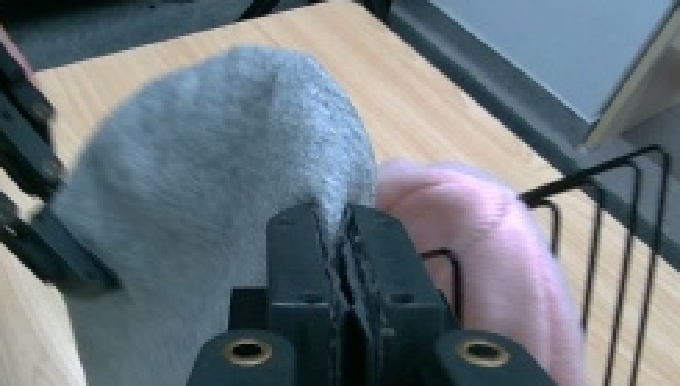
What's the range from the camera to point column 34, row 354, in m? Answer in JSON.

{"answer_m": 0.36}

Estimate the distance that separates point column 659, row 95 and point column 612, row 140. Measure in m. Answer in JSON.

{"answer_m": 0.16}

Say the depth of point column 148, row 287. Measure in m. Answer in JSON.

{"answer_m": 0.19}

